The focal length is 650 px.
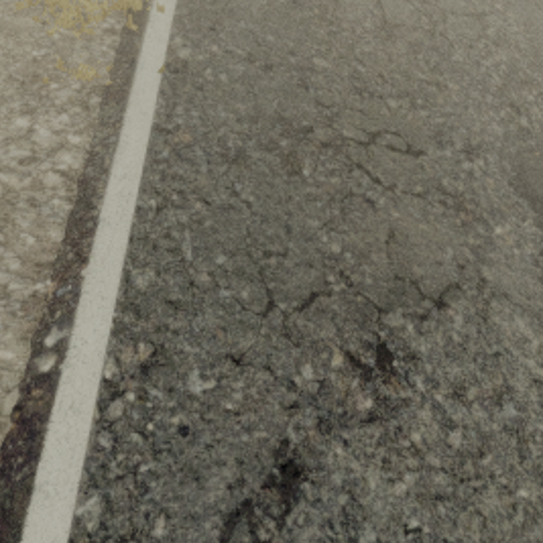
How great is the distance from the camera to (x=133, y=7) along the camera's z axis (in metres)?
4.92

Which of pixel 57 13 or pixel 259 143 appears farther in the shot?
pixel 57 13

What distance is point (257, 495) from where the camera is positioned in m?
2.83

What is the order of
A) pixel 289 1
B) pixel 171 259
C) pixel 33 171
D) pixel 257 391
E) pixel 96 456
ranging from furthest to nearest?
pixel 289 1
pixel 33 171
pixel 171 259
pixel 257 391
pixel 96 456

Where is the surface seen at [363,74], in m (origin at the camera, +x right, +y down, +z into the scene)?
(0.73, -1.54, 4.92)

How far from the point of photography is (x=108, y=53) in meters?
4.63

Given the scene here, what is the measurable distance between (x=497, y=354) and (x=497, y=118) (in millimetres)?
2277

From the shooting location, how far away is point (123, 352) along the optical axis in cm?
314

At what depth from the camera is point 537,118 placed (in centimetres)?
509

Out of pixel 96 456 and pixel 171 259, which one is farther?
pixel 171 259

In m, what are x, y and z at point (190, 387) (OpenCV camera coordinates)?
(-0.35, 0.52, 3.08)

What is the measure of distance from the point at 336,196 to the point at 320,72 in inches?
51.1

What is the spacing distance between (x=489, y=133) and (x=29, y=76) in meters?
3.26

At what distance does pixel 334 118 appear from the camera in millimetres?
4506

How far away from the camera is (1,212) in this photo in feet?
11.9

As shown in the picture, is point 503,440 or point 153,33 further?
point 153,33

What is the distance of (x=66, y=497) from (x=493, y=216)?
301 centimetres

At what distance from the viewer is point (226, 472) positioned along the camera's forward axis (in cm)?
287

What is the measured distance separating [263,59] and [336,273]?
1974 millimetres

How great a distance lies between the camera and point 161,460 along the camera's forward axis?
2.86 meters

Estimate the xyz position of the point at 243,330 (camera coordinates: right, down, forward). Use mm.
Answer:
(-120, 287, 3313)

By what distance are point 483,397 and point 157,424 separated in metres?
1.64

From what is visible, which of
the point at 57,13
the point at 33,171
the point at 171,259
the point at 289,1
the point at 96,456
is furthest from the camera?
the point at 289,1
